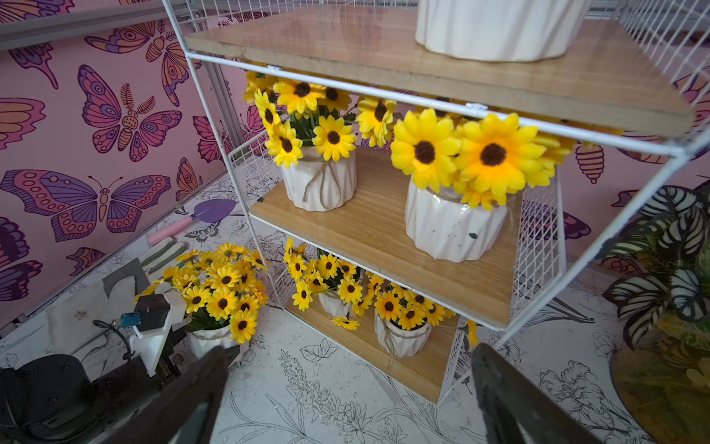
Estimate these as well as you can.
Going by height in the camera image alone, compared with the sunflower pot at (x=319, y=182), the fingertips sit lower.
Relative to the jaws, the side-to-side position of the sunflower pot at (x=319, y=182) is 1.3 inches left.
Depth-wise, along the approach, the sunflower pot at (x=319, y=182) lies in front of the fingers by 7.6 inches.
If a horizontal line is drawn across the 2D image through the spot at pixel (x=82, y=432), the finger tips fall above it.
